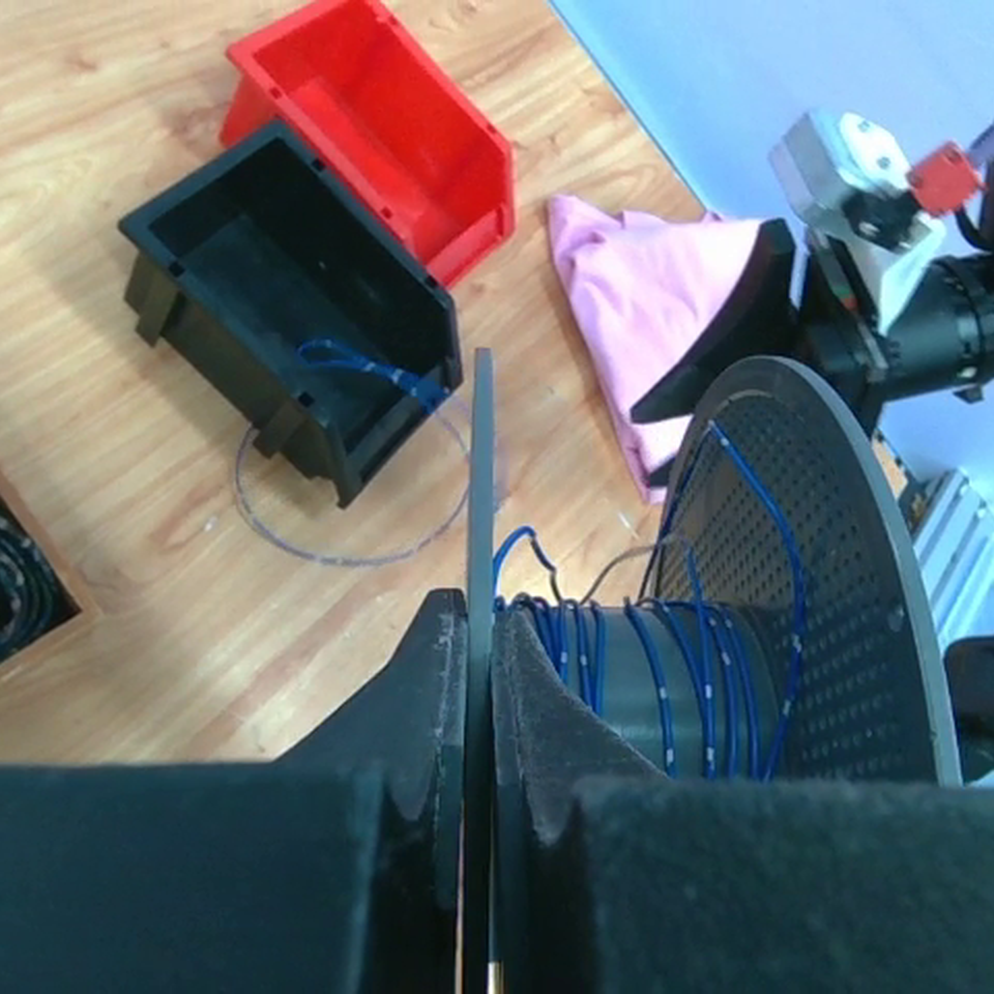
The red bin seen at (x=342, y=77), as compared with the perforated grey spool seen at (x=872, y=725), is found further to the left in the image.
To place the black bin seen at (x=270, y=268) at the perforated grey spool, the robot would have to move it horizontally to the right in the image.
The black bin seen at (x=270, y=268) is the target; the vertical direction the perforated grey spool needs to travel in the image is up.
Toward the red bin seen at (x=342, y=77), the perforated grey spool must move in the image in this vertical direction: up.
